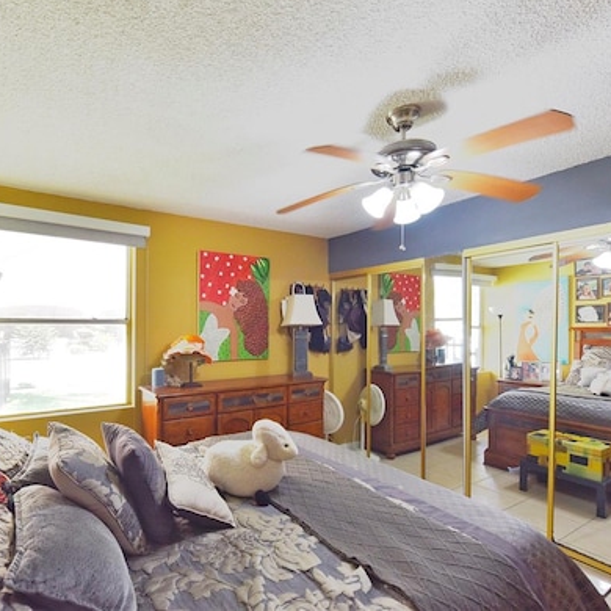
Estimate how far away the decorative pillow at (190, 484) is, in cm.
141.3
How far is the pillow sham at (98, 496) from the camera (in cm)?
122.9
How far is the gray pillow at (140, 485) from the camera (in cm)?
136.6
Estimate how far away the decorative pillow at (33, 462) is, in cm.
134.5
